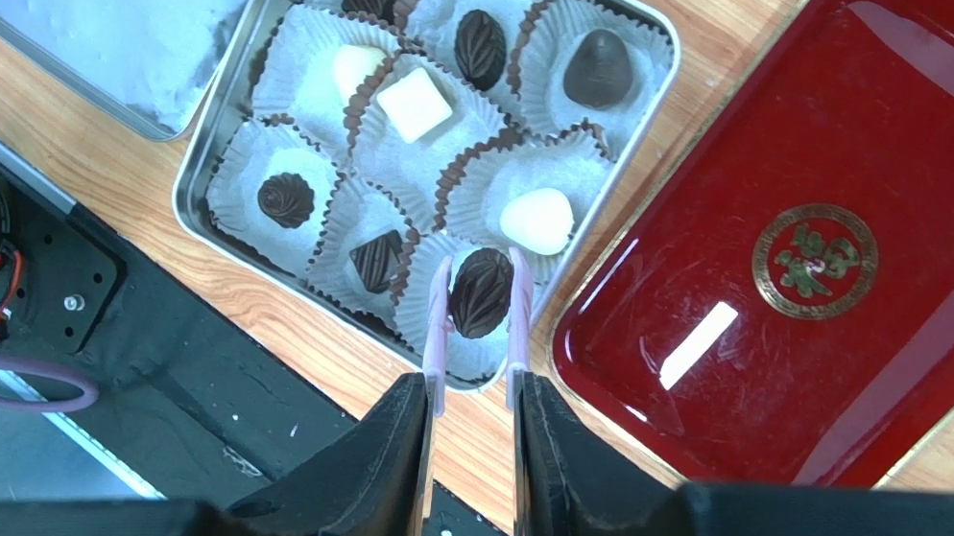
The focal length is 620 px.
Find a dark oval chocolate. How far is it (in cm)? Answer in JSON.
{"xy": [599, 74], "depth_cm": 28.4}
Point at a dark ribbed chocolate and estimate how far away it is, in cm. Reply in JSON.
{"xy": [480, 48], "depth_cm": 29.4}
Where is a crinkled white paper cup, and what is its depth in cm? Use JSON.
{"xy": [574, 14], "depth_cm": 28.3}
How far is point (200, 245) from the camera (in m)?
0.361
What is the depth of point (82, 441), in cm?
39.0
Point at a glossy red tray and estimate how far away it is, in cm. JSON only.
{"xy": [855, 246], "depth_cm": 29.0}
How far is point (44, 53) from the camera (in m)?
0.365
